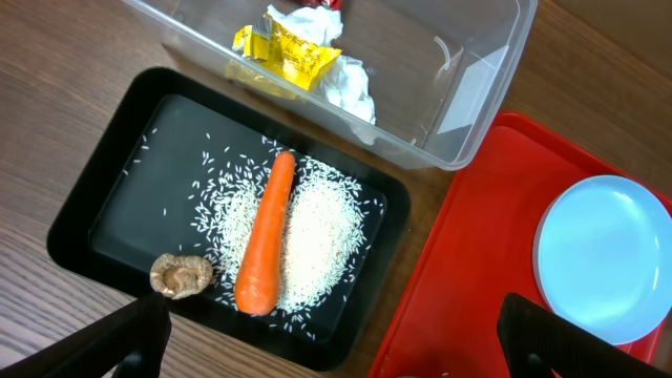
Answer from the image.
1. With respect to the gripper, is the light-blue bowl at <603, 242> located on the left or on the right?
Right
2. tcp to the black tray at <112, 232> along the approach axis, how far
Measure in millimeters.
Approximately 192 millimeters
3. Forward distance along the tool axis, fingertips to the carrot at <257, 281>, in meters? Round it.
Approximately 0.16 meters
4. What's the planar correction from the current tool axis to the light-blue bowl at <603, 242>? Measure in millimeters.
313 millimeters right, then 156 millimeters down
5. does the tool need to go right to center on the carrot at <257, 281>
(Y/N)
N
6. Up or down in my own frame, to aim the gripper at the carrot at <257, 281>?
Down
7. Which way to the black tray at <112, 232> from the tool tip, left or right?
Left
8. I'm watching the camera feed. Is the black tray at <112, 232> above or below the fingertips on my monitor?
Above
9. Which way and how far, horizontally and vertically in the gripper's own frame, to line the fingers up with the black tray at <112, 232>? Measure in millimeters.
206 millimeters left, then 101 millimeters down
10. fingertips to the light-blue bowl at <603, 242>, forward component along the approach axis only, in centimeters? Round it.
Approximately 26 centimeters
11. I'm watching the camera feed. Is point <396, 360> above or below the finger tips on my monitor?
Below
